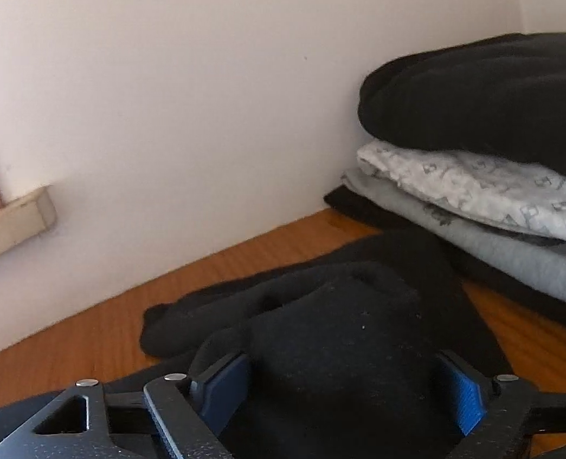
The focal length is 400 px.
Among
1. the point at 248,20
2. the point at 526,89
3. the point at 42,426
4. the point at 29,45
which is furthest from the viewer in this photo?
the point at 248,20

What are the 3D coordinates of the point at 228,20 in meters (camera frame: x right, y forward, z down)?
(-0.053, 0.328, -0.187)

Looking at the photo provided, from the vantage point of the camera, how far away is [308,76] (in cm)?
36.9

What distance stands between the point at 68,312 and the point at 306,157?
27.5 centimetres

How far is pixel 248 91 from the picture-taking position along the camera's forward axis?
1.163 feet

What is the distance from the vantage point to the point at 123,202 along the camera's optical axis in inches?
13.47

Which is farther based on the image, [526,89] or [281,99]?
[281,99]

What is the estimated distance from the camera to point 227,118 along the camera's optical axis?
356 millimetres

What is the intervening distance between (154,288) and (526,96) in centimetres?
32.1

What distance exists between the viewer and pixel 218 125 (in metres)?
0.355

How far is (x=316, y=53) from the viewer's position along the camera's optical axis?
0.365m

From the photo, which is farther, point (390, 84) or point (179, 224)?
point (179, 224)

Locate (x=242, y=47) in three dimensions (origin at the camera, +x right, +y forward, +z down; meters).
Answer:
(-0.040, 0.340, -0.164)

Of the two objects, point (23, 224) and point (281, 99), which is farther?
point (281, 99)

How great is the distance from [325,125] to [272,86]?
0.066 meters

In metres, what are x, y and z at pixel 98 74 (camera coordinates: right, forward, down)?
(-0.159, 0.303, -0.132)

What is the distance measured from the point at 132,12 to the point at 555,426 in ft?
1.241

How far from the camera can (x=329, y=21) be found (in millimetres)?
359

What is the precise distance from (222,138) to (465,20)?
0.320m

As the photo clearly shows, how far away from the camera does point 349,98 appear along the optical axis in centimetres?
38.8

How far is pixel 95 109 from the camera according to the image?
0.310 metres

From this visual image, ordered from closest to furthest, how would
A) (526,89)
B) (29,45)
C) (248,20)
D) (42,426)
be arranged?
(42,426), (526,89), (29,45), (248,20)
